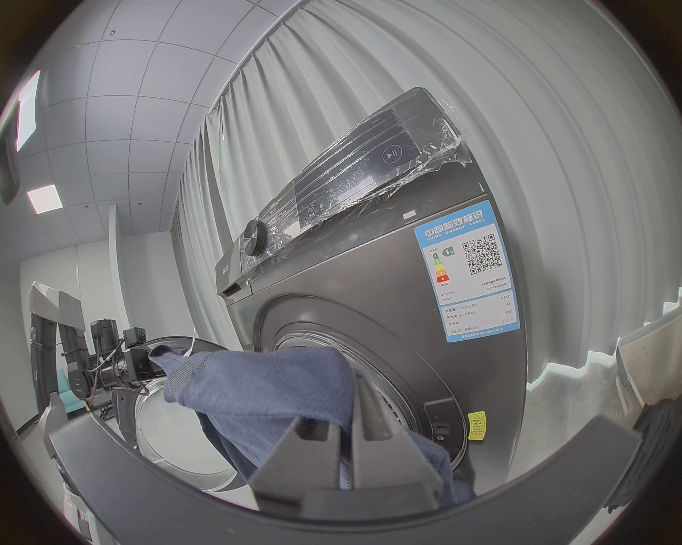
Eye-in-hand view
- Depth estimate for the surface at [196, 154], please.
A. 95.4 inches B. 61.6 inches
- B
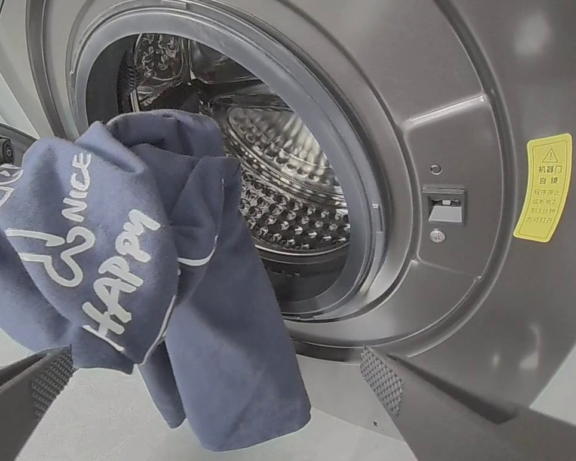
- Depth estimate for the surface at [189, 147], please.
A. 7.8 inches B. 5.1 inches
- A
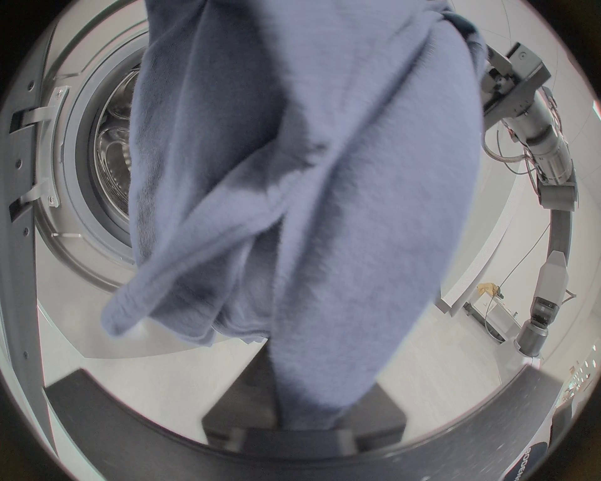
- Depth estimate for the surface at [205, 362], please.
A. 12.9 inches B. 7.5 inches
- A
